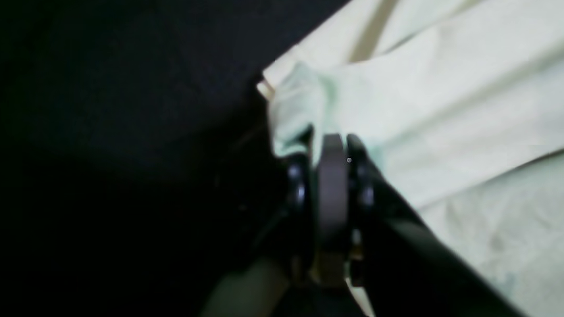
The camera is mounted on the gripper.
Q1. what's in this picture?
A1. a blurry close-up of pale, whitish fabric against a very dark background, with a dark gripper-like shape at the bottom.

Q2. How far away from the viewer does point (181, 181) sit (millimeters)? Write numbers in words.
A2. two hundred nineteen millimetres

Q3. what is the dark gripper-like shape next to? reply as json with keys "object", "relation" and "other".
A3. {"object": "dark gripper-like shape", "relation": "next to", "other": "pale cloth"}

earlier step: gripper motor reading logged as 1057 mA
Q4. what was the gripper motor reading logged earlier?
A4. 1057 mA

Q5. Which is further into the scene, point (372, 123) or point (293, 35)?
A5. point (293, 35)

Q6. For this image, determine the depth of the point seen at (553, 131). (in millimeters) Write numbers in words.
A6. one hundred twenty-eight millimetres

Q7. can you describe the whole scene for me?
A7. the left side is almost entirely black, while pale, creased fabric fills much of the right. a dark, blurry shape that looks like part of a gripper sits near the bottom, up against the fabric. the whole shot is soft and out of focus.

